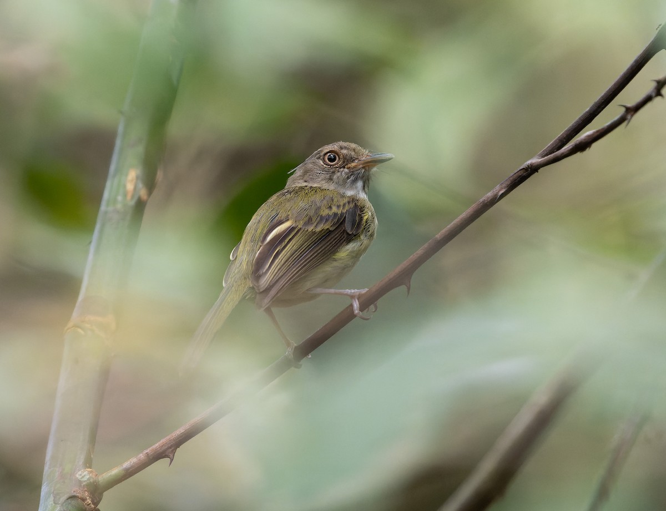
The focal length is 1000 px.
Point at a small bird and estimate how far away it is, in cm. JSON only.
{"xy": [301, 239], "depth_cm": 30.0}
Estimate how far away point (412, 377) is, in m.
0.21
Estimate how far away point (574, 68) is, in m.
0.35
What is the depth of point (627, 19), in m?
0.26
